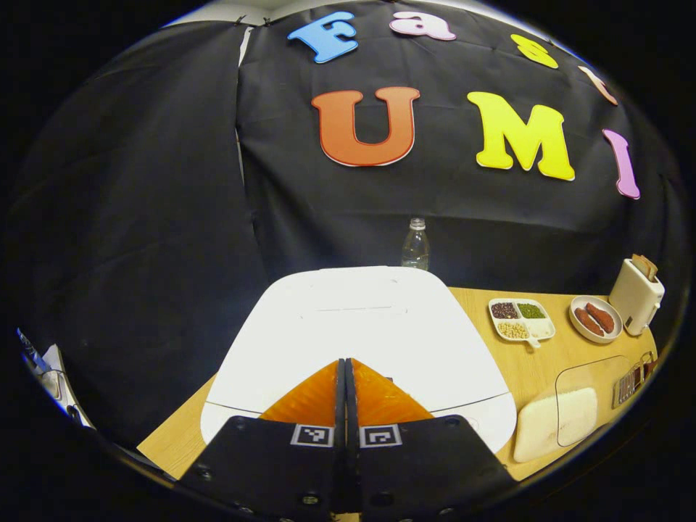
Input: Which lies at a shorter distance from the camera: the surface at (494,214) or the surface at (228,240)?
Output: the surface at (494,214)
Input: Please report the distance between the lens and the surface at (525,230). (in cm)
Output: 49.9 centimetres
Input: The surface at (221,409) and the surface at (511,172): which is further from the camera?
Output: the surface at (511,172)
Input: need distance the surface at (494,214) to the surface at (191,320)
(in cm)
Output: 92.2 centimetres
